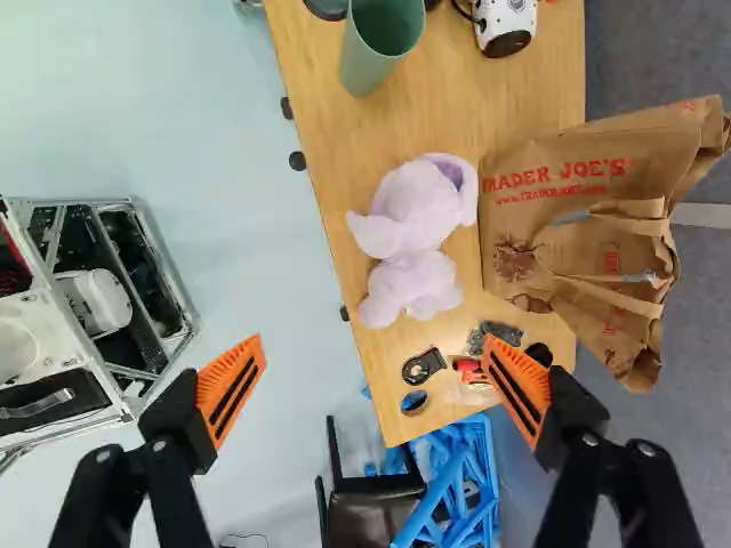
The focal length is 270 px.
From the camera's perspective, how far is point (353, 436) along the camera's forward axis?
147.2cm

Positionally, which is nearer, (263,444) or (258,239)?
(258,239)

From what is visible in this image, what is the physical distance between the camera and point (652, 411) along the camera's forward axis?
24.09 inches

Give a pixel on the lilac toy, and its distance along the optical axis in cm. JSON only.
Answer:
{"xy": [417, 234], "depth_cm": 38.0}

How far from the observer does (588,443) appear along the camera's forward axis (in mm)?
78

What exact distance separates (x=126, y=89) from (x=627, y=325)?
1395 millimetres

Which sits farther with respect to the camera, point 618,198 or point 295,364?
point 295,364

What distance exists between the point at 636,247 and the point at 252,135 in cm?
109.0

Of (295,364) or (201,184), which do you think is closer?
(201,184)

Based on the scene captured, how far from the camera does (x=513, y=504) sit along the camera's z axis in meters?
1.51

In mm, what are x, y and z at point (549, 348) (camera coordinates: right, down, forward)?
(461, 171, 723)

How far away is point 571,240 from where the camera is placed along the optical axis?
43.9 centimetres

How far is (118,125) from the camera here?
2.793 ft

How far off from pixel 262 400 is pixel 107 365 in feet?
2.44

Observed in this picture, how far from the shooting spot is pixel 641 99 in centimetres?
46.6

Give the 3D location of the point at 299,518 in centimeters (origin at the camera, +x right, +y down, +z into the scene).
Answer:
(-43.6, 133.5, 153.5)

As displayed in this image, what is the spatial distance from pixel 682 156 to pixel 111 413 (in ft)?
3.62

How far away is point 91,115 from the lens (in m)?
0.83
